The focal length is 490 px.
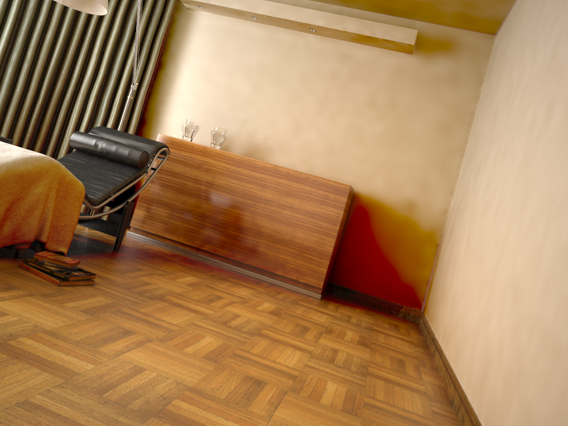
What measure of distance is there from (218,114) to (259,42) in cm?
76

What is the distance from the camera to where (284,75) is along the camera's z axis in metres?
4.38

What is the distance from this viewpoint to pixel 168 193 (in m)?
4.07

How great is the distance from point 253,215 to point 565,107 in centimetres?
261

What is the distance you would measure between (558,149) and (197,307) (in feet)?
5.71

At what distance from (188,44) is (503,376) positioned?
3994 millimetres

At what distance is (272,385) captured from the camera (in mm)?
1760

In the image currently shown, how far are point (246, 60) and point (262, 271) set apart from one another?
1.95 metres

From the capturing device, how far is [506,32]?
346cm

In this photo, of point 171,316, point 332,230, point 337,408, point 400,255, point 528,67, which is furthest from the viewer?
point 400,255

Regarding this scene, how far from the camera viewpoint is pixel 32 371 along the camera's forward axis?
1343 millimetres

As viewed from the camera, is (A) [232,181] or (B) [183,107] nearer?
(A) [232,181]

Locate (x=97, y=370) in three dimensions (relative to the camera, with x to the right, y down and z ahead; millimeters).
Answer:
(-537, 451, 1463)

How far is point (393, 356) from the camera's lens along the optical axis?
271 centimetres

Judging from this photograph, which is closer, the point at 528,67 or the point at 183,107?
the point at 528,67

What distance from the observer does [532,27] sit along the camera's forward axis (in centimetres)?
257

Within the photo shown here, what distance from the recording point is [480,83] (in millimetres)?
4039

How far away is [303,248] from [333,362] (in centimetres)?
163

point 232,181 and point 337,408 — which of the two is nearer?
point 337,408

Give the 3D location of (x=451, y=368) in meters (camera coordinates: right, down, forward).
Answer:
(0.78, 0.72, 2.38)

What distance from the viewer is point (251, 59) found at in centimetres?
444

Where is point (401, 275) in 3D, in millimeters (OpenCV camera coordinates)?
(964, 511, 4107)

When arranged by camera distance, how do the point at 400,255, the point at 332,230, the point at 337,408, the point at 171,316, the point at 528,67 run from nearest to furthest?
1. the point at 337,408
2. the point at 171,316
3. the point at 528,67
4. the point at 332,230
5. the point at 400,255
